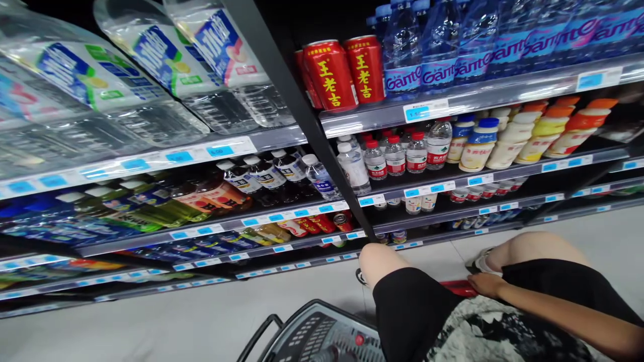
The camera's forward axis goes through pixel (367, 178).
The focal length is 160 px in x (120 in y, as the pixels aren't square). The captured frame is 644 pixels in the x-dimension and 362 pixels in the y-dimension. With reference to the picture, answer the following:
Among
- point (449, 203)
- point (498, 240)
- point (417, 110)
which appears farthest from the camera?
point (498, 240)

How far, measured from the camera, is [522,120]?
14.78 inches

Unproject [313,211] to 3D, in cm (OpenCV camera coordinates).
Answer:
(-16.5, 13.3, 49.2)

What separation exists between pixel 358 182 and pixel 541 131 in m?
0.513

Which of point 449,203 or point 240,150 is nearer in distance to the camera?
point 240,150

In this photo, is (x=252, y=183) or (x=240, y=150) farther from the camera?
(x=252, y=183)

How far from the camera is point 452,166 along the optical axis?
60.9 centimetres

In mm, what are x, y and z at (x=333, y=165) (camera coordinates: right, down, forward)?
(-70, -38, 343)

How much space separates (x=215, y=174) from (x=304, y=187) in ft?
0.840

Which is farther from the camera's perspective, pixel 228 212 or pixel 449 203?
pixel 449 203

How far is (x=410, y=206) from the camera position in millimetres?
654

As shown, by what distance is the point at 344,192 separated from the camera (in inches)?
16.93

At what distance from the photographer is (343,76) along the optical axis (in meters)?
0.244

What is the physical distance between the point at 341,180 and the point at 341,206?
0.460ft

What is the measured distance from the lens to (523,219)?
942 mm

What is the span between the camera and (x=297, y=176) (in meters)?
0.436

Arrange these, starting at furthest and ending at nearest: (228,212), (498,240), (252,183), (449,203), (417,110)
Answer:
(498,240) → (449,203) → (228,212) → (252,183) → (417,110)

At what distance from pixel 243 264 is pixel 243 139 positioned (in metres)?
1.330

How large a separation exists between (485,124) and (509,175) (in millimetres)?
243

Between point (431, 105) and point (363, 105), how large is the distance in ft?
0.399

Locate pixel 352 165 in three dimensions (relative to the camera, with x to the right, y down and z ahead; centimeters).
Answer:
(-3.4, -4.4, 38.3)

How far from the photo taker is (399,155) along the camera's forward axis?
1.909 feet

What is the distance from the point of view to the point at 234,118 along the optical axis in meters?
0.267
